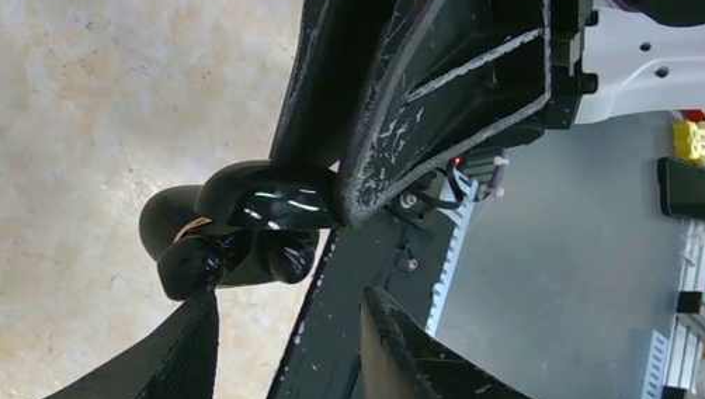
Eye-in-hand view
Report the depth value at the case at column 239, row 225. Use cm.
Somewhere near 15.2 cm.
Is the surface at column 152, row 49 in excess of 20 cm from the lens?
Yes.
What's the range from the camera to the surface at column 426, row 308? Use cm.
The camera is 51.9 cm from the surface at column 426, row 308.
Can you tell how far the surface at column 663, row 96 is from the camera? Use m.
I'd say 0.415 m.
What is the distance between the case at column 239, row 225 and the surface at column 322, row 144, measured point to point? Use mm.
roughly 40 mm
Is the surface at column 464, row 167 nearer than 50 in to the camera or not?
Yes.
